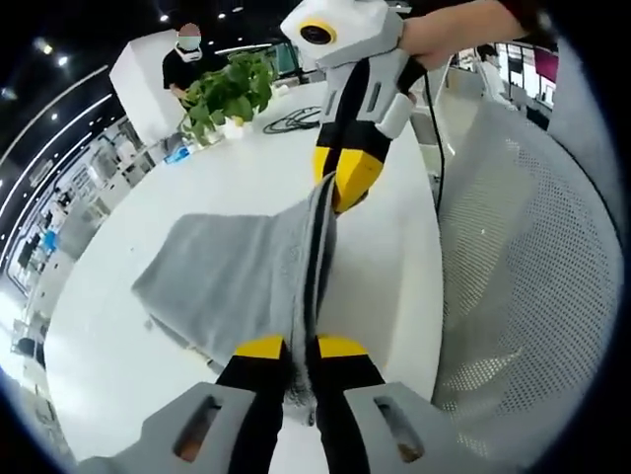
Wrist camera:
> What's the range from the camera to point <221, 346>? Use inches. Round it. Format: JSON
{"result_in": 7}
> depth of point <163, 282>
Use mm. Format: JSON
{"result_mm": 251}
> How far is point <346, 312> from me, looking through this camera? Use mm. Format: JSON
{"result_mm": 197}
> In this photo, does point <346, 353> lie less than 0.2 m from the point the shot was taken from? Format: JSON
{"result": true}
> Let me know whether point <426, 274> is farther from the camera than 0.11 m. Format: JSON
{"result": true}
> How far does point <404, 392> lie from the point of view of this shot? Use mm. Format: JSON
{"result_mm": 51}
